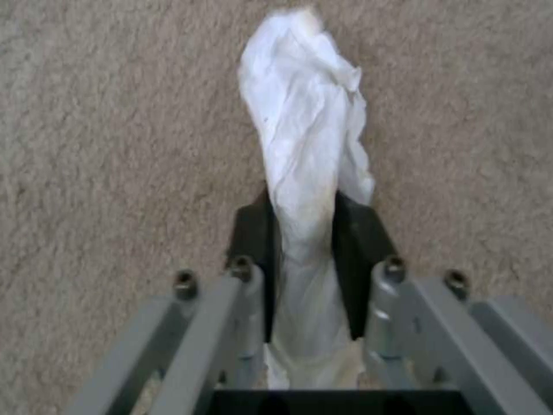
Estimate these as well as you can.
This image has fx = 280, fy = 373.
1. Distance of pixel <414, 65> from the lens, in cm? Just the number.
15.2
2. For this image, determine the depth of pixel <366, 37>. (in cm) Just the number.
15.9
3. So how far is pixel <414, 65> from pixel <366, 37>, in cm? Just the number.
2.9
